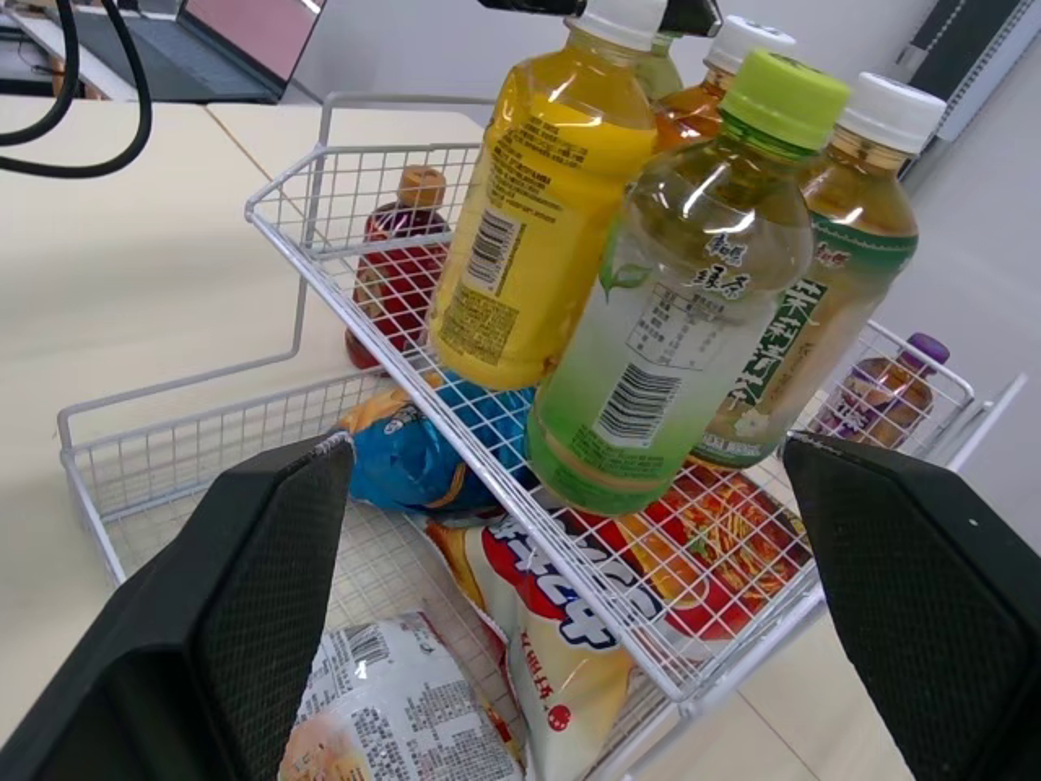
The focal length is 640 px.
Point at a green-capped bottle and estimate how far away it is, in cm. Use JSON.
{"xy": [709, 235], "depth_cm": 17.2}
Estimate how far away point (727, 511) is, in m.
0.329
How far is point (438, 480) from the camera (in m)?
0.308
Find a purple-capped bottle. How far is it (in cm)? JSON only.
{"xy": [884, 397], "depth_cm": 47.1}
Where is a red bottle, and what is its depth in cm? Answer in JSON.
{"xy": [396, 283], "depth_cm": 41.4}
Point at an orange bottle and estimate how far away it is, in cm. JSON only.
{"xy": [688, 117], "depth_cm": 24.5}
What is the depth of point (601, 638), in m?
0.290
